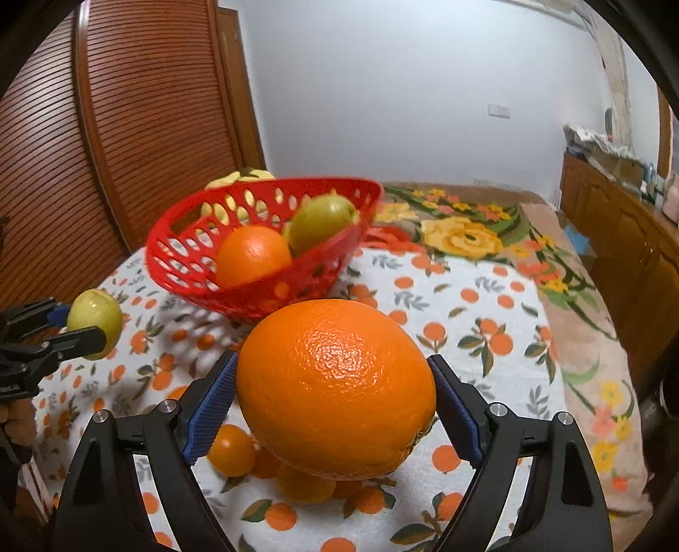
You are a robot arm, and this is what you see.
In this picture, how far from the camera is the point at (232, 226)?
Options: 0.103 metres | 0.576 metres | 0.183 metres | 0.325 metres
0.325 metres
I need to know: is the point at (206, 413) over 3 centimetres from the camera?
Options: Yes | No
Yes
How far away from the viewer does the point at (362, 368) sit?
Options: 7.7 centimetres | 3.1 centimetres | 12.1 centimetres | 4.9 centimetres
7.7 centimetres
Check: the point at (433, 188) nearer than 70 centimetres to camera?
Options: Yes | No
No
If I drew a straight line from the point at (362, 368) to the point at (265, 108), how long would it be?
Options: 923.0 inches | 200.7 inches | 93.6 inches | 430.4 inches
93.6 inches
